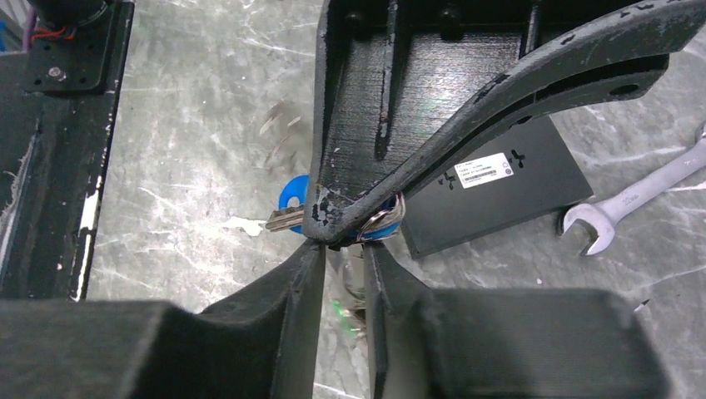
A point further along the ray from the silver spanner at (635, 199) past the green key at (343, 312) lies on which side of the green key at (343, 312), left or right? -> Left.
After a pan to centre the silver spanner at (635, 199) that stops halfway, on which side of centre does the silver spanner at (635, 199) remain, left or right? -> Right.
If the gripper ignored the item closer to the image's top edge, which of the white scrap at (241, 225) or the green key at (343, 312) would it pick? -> The green key.
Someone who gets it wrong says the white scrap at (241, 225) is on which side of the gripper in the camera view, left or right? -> Right.
